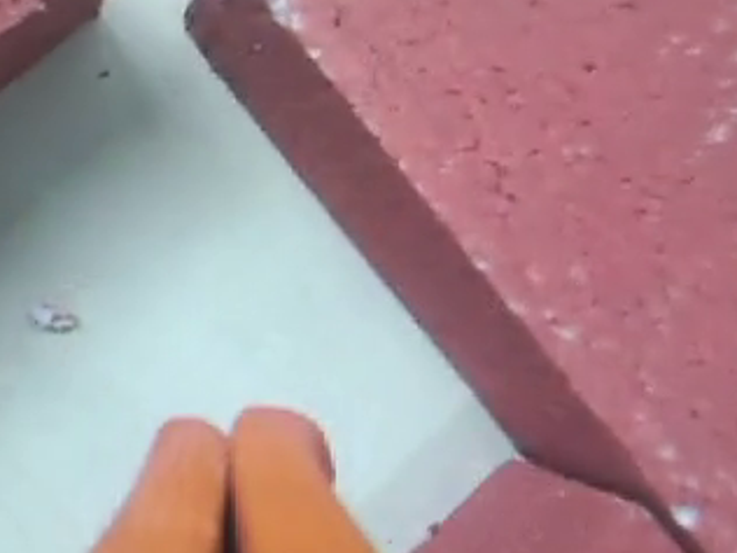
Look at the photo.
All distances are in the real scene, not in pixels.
[request] Please determine how far apart the point at x=481, y=470 and the point at x=241, y=367 are. Roughly is fine. Say it as you would aloud.
[reply] fifty-three millimetres
[request] Between the point at x=120, y=537 and the point at x=66, y=59, which is further from where the shot was taken?
[reply] the point at x=66, y=59
[request] What distance is the point at x=612, y=414 from the camera at? Roughly is fine. Say it as you would aloud.
[reply] one hundred eighty-seven millimetres
[request] How much distance lies between the point at x=66, y=59 and the point at x=10, y=89, point to point? Roughly is fine. Say it as you would aloud.
[reply] twelve millimetres
[request] If I'm looking through this camera, how far away is the point at x=10, y=89? Roughly is fine. Say it as you would aloud.
[reply] two hundred three millimetres
[request] What is the true 3D distance from the point at x=120, y=537 to the point at x=612, y=414? Roughly is fine. Say it as you would aloud.
[reply] one hundred thirteen millimetres
